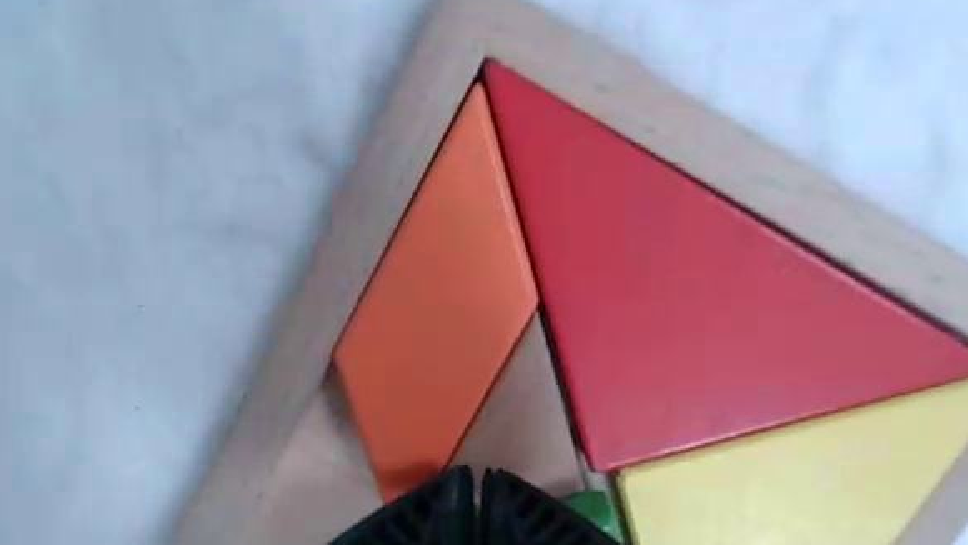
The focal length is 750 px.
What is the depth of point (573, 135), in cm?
11.0
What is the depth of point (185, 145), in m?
0.114
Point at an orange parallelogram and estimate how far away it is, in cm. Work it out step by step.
Location: (434, 310)
Edges: (381, 265), (519, 338)
Apparent size = √((519 − 381)² + (338 − 265)²) = 156 px
Actual size ≈ 2.4 cm
Distance from the camera = focal length × actual size / apparent size = 750 × 2.4 / 156 = 11.5 cm
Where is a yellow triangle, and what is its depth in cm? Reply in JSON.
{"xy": [792, 519], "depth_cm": 12.6}
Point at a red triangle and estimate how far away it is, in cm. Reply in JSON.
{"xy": [692, 319], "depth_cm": 11.8}
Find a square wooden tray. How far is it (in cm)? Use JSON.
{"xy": [294, 387], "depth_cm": 12.3}
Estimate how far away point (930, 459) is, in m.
0.123
